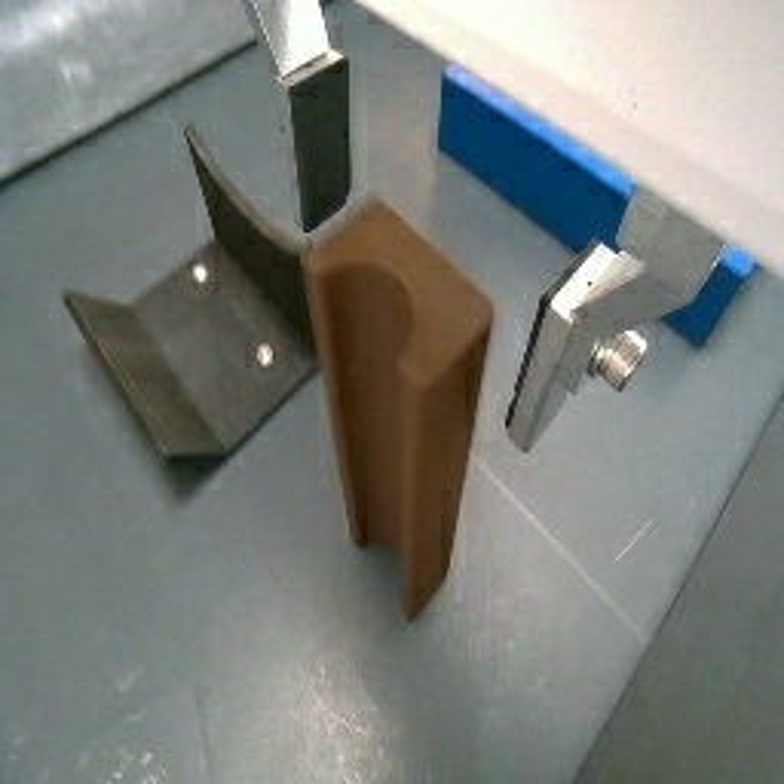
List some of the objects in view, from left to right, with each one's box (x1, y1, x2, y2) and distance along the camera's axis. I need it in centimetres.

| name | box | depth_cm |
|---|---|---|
| black metal bracket | [64, 126, 315, 459] | 30.7 |
| brown plastic block | [306, 202, 493, 619] | 14.2 |
| blue block | [438, 64, 753, 346] | 32.7 |

